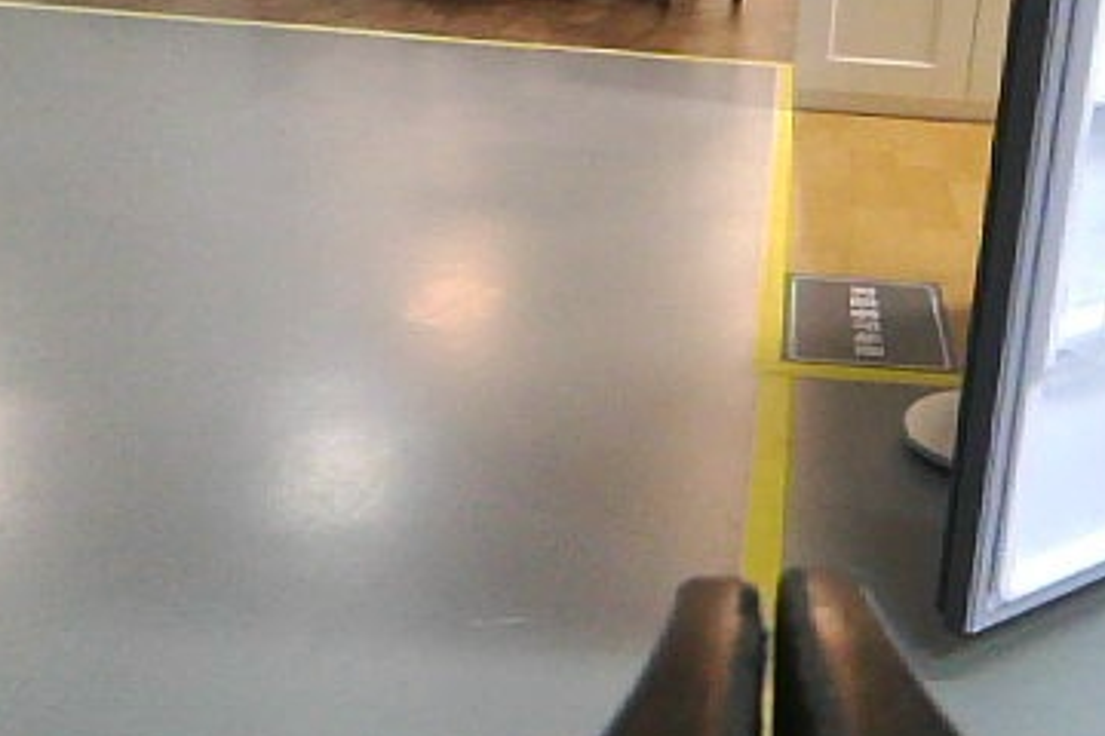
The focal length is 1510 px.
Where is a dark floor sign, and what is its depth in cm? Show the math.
Location: (845, 323)
Edge pixels: (786, 316), (945, 328)
Apparent size = √((945 − 786)² + (328 − 316)²) = 159 px
Real size ≈ 28.4 cm
Depth = focal length × real size / apparent size = 1510 × 28.4 / 159 = 269.7 cm
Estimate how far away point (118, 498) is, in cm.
196.7
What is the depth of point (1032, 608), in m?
1.851
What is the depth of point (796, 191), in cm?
343.1
